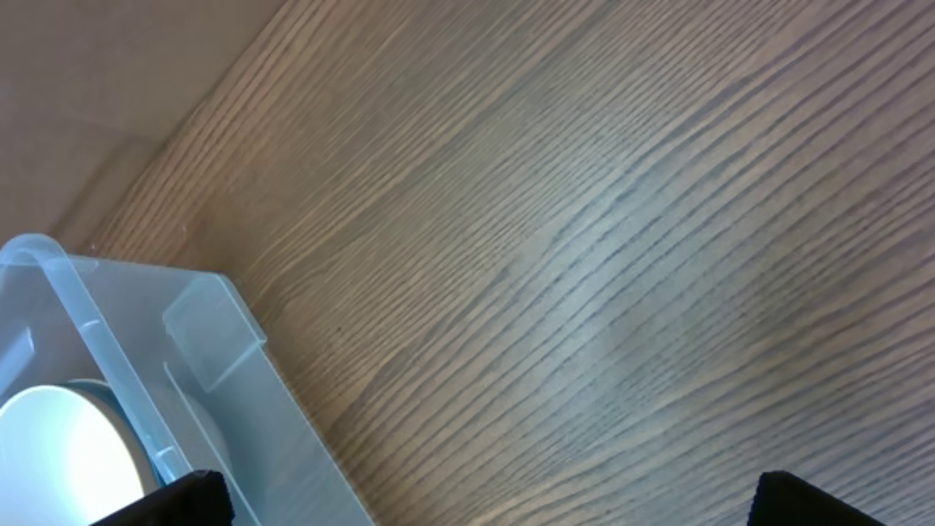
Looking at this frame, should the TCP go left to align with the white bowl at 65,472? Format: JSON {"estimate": true}
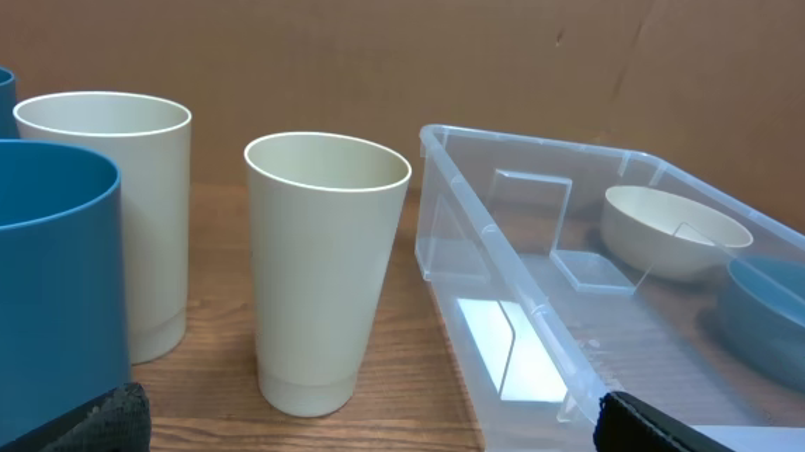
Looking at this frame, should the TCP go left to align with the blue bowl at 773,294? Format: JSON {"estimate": false}
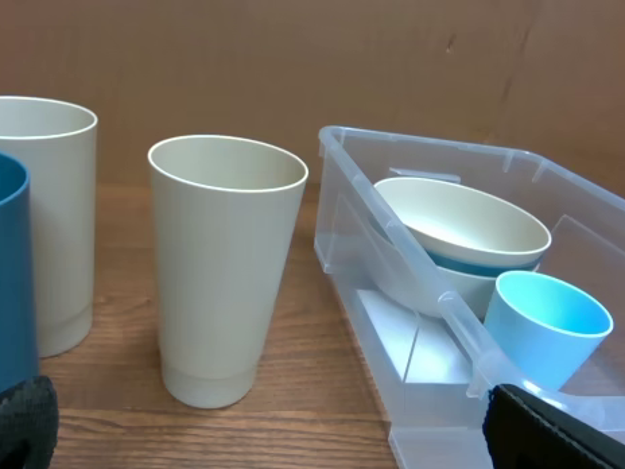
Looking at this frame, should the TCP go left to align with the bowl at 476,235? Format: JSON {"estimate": false}
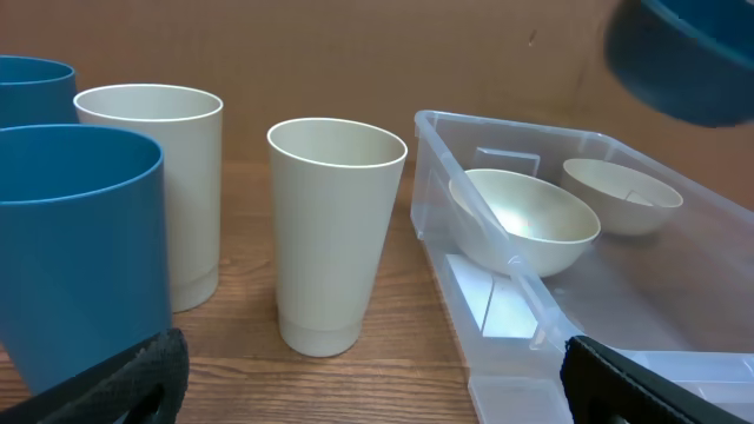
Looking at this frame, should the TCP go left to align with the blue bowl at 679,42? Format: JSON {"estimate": false}
